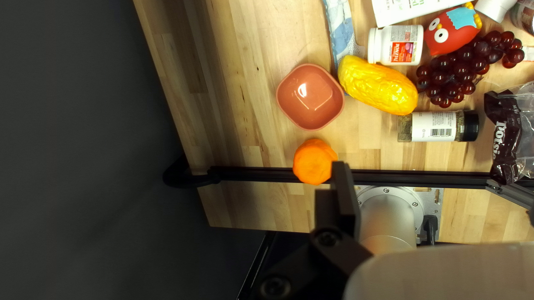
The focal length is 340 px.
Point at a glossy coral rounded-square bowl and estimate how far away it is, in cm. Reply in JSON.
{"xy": [309, 91], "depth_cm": 51.4}
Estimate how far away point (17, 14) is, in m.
0.392
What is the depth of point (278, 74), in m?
0.523
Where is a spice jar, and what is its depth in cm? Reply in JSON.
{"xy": [451, 125], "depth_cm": 46.1}
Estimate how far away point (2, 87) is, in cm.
38.0
